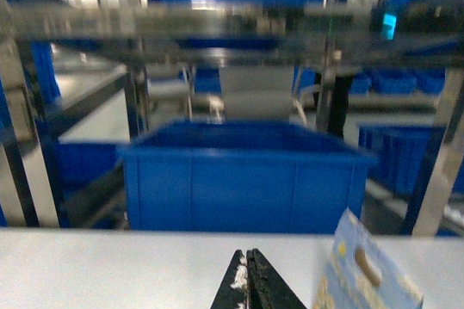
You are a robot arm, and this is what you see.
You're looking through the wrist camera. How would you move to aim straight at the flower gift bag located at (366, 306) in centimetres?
Move 13.2 cm right and 19.3 cm down.
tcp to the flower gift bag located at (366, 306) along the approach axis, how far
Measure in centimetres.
Roughly 14.1 cm.
